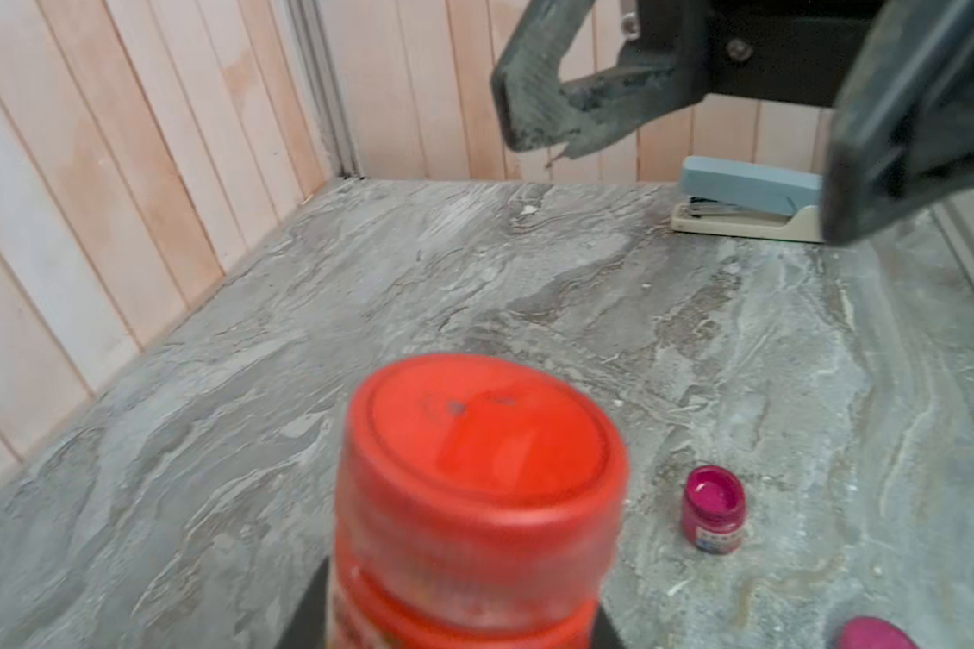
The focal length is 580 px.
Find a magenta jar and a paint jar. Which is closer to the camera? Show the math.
Magenta jar: pixel (714, 496), depth ≈ 32.5 cm
Paint jar: pixel (479, 496), depth ≈ 5.4 cm
Depths: 5.4 < 32.5
Closer: paint jar
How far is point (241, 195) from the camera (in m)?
0.701
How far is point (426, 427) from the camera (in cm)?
6.3
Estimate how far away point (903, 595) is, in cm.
28.8
